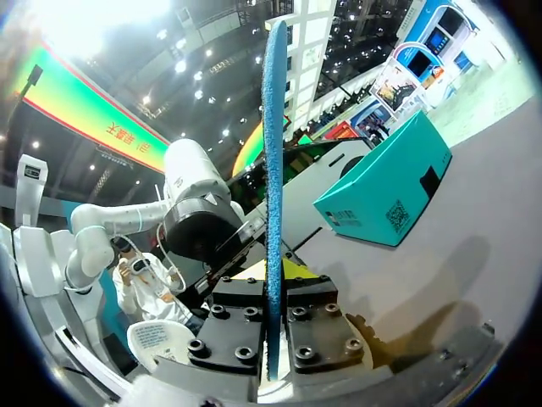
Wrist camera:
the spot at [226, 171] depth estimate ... 7.47 metres
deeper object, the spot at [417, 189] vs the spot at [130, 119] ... the spot at [130, 119]
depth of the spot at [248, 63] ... 5.21 metres
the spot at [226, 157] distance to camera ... 7.47 metres
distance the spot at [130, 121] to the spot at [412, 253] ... 6.56 metres
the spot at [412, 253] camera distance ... 0.20 metres
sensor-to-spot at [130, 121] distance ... 3.98 metres
